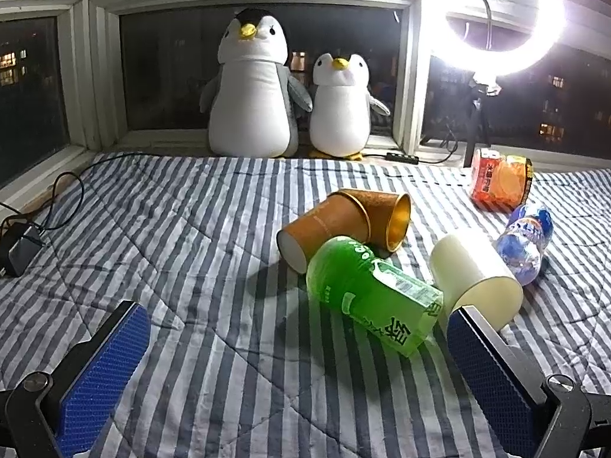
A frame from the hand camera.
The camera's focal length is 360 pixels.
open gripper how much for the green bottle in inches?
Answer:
2.3
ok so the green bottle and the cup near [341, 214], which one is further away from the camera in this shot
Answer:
cup
